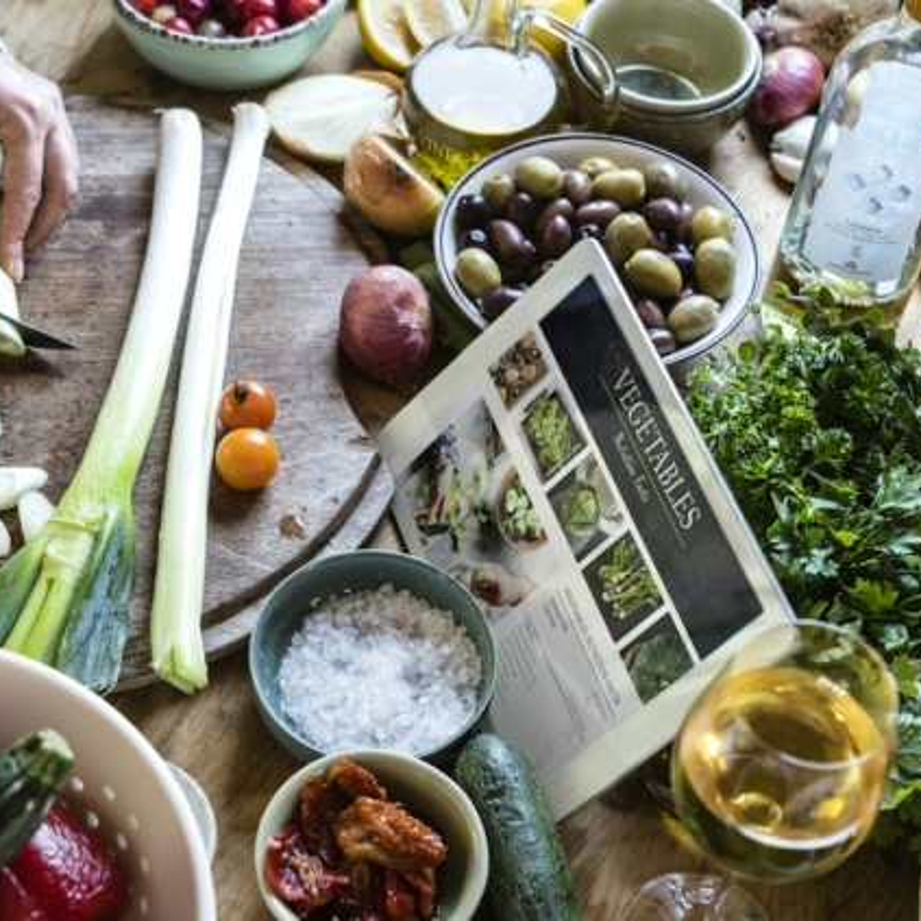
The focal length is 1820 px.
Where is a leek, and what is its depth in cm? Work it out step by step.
Location: (96, 514)
Edge pixels: (44, 660), (197, 118)
Size in pixels = √((197 - 44)² + (660 - 118)²) = 563 px
Physical size ≈ 26.9 cm
Depth = focal length × physical size / size in pixels = 1820 × 26.9 / 563 = 87.0 cm
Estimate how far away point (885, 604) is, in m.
0.81
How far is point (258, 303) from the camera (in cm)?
103.2
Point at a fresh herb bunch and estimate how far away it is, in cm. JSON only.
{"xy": [898, 547], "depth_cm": 82.6}
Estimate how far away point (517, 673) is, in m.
0.84
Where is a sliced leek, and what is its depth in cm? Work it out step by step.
Location: (199, 419)
Edge pixels: (168, 682), (242, 103)
Size in pixels = √((242 - 168)² + (682 - 103)²) = 584 px
Physical size ≈ 29.9 cm
Depth = focal length × physical size / size in pixels = 1820 × 29.9 / 584 = 93.2 cm
